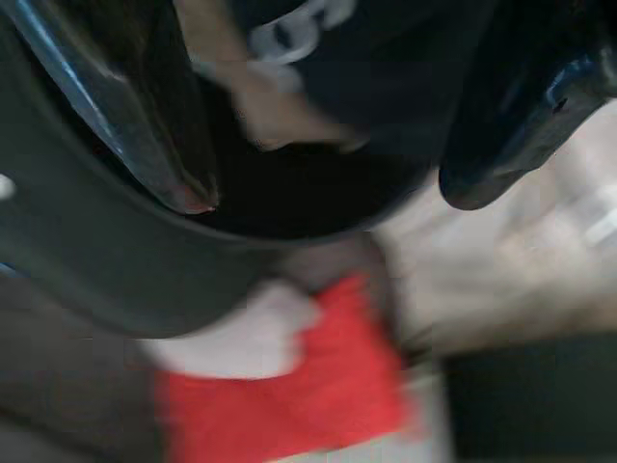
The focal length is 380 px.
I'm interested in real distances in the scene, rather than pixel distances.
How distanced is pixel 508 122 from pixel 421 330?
84.4cm

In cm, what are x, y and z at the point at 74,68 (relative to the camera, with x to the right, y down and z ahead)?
(-3.4, -2.4, 5.5)

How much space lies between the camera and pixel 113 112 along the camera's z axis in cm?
6.0

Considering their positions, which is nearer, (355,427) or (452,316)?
(355,427)

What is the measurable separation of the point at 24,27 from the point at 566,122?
8.3 centimetres

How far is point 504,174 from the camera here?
3.06 inches

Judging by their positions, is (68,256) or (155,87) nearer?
(155,87)

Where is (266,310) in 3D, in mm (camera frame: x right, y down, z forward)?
(-52, 90, 463)

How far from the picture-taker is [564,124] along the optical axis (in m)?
0.064

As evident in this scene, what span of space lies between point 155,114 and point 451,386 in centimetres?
88.4

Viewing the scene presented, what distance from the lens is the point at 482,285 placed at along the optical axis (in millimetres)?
800

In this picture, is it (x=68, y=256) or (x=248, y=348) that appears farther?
(x=248, y=348)

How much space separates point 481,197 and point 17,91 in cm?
24.5

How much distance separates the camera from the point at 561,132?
66 mm

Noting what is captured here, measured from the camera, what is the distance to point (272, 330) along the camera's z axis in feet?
1.534

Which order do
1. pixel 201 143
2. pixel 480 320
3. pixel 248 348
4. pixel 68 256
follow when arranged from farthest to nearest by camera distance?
pixel 480 320, pixel 248 348, pixel 68 256, pixel 201 143

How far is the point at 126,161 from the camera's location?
71 mm

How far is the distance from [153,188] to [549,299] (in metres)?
0.906

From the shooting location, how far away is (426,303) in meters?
0.831

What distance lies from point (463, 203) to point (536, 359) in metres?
0.881

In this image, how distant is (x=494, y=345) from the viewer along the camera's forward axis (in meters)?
0.850

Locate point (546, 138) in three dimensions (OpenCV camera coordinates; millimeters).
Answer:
(41, -17, 66)

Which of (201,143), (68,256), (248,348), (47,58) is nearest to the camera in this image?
(47,58)
